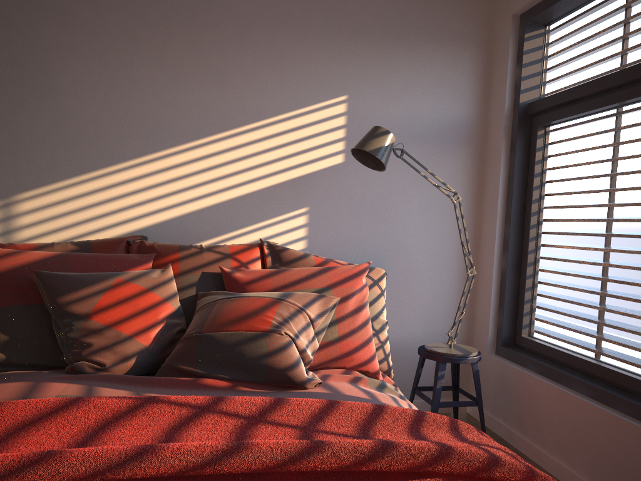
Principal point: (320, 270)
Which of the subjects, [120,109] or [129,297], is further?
[120,109]

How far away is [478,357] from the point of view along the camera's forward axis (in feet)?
9.44

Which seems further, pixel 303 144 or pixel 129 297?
pixel 303 144

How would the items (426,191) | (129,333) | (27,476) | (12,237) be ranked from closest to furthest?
1. (27,476)
2. (129,333)
3. (12,237)
4. (426,191)

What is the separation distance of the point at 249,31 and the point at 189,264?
133cm

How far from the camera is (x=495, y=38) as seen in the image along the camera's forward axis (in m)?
3.28

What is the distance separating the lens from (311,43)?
3.09 metres

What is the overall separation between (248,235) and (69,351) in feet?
4.08

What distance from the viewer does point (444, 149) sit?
3.30m

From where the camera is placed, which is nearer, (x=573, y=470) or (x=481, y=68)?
(x=573, y=470)

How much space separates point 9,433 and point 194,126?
6.67 ft

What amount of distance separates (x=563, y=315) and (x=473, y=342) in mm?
686

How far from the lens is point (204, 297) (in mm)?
2553

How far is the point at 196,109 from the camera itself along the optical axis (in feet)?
9.82

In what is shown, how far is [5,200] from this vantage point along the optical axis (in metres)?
2.84

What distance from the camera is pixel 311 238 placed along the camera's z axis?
10.4 ft

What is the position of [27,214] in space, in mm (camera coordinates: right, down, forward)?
(-1518, -292, 2870)

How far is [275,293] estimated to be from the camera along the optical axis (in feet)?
7.79

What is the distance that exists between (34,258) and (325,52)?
6.11 ft

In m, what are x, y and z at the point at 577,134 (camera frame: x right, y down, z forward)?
(1.30, -0.69, 2.80)

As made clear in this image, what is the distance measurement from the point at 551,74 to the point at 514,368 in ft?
5.29

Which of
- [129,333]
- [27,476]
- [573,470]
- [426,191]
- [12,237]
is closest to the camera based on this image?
[27,476]

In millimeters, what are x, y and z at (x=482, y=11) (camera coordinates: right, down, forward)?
(959, -1530, 3271)
